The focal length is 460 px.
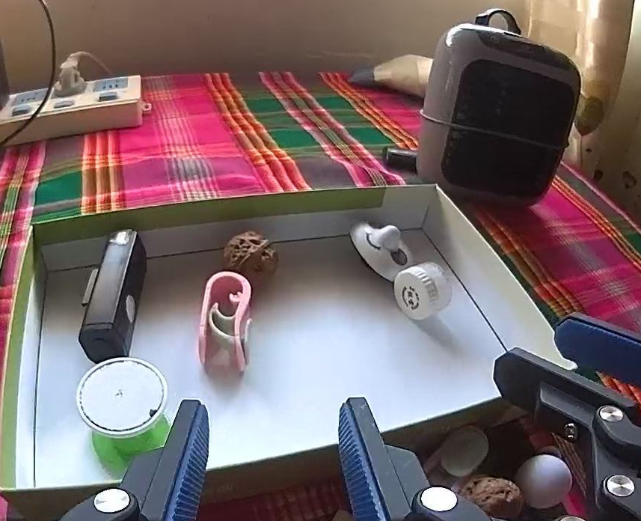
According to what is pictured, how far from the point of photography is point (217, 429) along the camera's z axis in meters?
0.174

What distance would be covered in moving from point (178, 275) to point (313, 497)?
13.4 cm

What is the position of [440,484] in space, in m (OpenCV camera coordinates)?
(0.046, 0.081, 0.151)

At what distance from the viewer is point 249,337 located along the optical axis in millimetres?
202

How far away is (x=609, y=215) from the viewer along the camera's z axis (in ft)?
1.277

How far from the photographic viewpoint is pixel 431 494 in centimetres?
7.8

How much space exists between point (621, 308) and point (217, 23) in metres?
0.523

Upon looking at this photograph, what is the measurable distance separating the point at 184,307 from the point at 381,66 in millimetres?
407

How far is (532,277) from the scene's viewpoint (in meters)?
0.286

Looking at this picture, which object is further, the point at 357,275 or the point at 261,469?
the point at 357,275

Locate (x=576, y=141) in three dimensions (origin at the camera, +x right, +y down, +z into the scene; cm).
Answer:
(31.1, -14.7, 48.5)

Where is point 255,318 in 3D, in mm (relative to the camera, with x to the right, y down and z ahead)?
(-32, 28, 222)

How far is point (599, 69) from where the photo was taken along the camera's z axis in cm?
42.5

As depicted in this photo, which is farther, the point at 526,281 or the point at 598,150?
the point at 598,150

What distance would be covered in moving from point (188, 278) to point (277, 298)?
0.159ft

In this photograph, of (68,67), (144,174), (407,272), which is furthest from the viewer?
(68,67)

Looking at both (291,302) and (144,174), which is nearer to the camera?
(291,302)

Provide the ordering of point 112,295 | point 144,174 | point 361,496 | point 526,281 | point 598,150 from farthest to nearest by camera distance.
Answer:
point 598,150, point 144,174, point 526,281, point 112,295, point 361,496

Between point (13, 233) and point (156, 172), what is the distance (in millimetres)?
110

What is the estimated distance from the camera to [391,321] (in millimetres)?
235

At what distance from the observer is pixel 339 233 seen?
277 mm

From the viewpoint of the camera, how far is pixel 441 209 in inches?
10.83

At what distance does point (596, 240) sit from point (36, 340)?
1.330 ft
